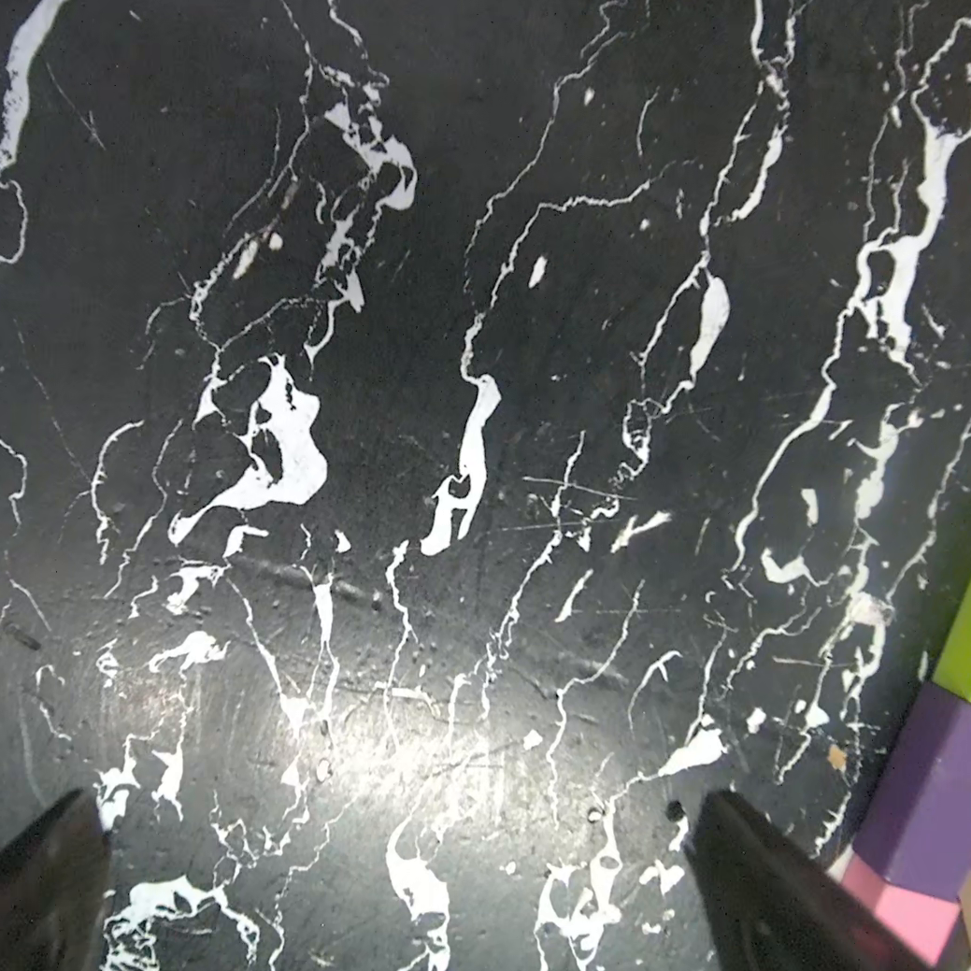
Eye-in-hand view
Q: Say whether the arm needs to shift left or right to align with the neighbour block at pixel (949, 772).
A: Right
Q: How far forward must the end effector still travel before its fingertips draw even with the neighbour block at pixel (949, 772) (cm)?
A: 7.5cm
